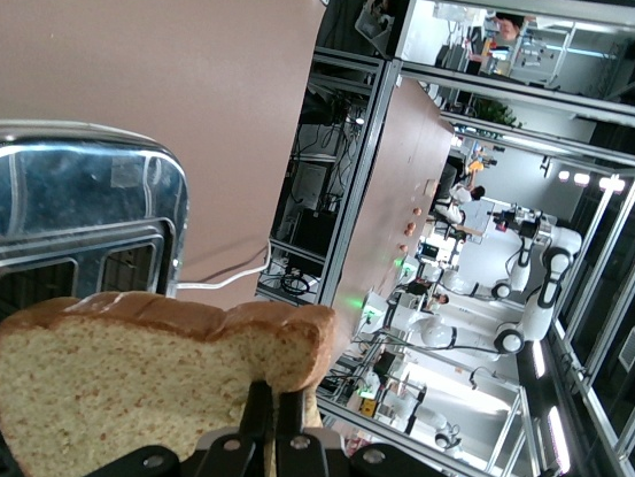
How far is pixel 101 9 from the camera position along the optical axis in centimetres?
36.4

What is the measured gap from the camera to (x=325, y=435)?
0.13m

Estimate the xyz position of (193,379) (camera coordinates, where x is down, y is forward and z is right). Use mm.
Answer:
(50, 154, -43)

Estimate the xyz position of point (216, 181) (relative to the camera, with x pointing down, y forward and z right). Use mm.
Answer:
(-79, 607, -139)

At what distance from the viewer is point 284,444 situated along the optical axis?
116 mm

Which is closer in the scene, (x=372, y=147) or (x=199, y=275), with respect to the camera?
(x=199, y=275)

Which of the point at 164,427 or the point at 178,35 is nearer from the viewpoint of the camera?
the point at 164,427

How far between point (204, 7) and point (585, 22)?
0.47 metres

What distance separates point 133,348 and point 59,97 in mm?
289

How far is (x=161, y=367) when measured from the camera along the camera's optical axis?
15.5cm

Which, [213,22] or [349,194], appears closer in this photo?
[213,22]

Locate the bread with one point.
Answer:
[121, 386]

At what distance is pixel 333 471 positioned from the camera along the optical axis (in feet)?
0.36

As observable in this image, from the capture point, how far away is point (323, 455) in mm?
110

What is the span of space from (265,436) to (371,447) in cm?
3.7

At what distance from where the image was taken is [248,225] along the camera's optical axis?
2.439 feet

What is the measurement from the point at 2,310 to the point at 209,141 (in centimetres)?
42.6

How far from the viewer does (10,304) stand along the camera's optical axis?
6.63 inches
